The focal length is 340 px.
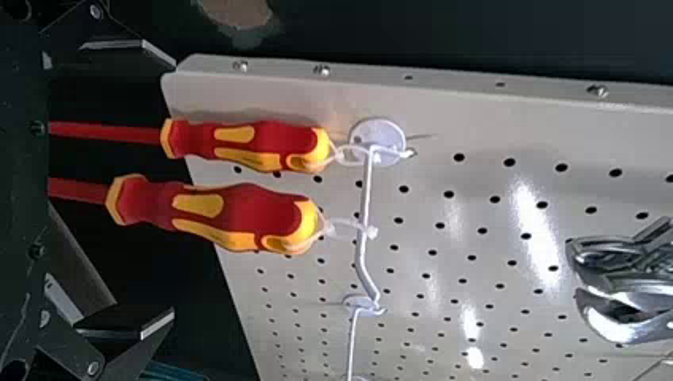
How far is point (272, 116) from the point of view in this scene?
210mm

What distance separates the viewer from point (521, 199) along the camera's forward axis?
0.22 metres

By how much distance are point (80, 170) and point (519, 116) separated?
15.52 inches

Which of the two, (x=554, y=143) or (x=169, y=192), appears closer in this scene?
(x=169, y=192)

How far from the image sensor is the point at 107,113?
290mm

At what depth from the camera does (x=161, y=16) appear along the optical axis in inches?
9.11

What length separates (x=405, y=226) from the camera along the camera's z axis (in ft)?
0.82

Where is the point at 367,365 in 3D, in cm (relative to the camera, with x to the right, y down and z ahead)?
(3.6, 20.7, 40.0)

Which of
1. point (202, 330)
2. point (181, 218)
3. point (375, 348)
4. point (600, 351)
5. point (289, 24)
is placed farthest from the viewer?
point (202, 330)

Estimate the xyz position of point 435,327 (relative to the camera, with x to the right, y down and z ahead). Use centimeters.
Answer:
(9.4, 13.2, 32.6)

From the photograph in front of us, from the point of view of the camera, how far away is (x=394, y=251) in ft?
0.88

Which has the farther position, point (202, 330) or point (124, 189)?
point (202, 330)

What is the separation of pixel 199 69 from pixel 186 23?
5.1cm

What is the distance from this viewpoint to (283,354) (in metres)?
0.42

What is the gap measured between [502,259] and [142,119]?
1.013ft

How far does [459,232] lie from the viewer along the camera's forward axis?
0.24 meters

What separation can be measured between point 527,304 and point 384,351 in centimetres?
16.1

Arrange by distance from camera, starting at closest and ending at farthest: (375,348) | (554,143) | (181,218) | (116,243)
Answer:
(181,218) < (554,143) < (375,348) < (116,243)

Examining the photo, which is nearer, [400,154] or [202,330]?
[400,154]

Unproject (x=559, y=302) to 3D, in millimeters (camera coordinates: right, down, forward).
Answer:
(178, 91, 272)

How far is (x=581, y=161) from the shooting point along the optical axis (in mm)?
193

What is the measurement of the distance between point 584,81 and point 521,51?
3.8 centimetres

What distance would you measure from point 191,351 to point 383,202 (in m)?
0.56
